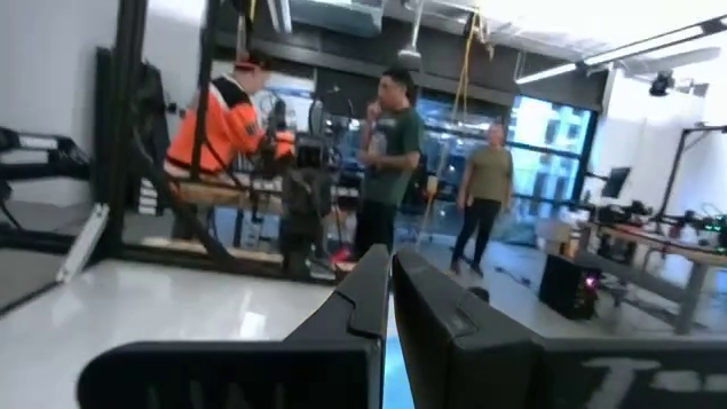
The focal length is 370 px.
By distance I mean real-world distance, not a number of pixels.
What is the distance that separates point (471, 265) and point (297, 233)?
11.551 feet

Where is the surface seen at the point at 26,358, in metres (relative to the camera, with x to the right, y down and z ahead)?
(-0.360, 0.164, 0.394)

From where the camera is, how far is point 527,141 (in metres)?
4.900

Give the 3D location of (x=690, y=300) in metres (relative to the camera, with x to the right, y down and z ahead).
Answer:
(2.268, 0.667, 2.563)

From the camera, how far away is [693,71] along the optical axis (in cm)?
356.1

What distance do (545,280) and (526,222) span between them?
1.719 metres

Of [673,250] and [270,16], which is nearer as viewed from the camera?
[673,250]

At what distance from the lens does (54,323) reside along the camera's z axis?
18.19 inches

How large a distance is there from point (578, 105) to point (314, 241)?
517.7cm

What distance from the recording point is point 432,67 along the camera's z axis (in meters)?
4.659

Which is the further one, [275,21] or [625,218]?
[275,21]

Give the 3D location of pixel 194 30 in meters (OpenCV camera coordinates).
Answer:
(-1.709, -1.753, 3.715)

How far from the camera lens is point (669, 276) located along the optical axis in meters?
2.901

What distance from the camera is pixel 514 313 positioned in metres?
3.040

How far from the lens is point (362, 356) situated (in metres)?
0.035

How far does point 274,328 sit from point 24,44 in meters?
4.042

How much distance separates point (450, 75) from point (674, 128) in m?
2.389

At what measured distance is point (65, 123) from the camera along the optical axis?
331.5cm

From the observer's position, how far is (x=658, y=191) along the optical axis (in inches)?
136.60

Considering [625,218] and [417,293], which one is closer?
[417,293]

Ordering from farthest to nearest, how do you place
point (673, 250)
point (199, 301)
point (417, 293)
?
point (673, 250), point (199, 301), point (417, 293)

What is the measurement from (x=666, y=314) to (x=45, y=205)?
536.3cm

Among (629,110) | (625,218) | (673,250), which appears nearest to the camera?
(673,250)
